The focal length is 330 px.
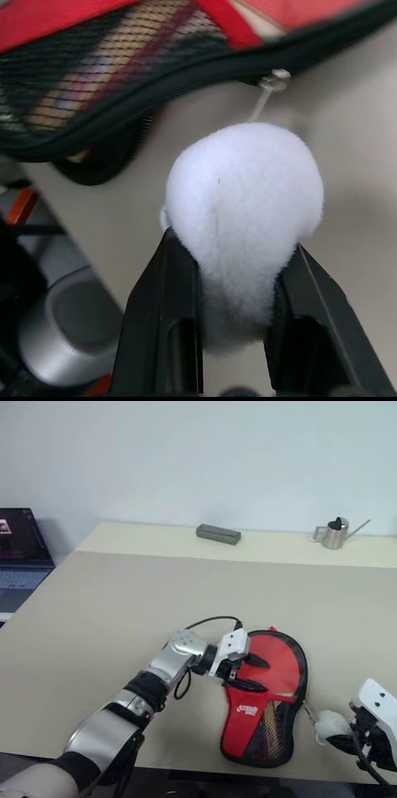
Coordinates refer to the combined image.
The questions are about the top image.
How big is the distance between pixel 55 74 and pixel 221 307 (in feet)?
0.464

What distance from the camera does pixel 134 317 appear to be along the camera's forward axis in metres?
0.061

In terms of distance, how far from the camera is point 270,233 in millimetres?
66

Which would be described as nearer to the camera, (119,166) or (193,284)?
(193,284)

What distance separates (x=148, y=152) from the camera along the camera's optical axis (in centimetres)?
17.3

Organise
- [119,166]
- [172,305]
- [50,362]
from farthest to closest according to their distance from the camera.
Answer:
[50,362] → [119,166] → [172,305]

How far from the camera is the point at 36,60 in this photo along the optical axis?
15.9 cm

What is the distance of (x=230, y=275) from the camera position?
0.067 meters

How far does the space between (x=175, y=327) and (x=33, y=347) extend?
288 millimetres

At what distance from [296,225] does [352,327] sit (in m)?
0.021

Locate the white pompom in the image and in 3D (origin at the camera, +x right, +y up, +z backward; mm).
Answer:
(240, 216), at (8, -4, -65)

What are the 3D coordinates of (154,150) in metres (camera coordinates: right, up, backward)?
(-0.023, 0.025, -0.172)

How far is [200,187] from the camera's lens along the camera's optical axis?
6.7cm

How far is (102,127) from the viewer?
0.463 ft

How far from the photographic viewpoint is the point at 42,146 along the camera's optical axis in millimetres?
146

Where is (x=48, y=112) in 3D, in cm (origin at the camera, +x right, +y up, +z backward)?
(-7.2, 4.1, -15.4)
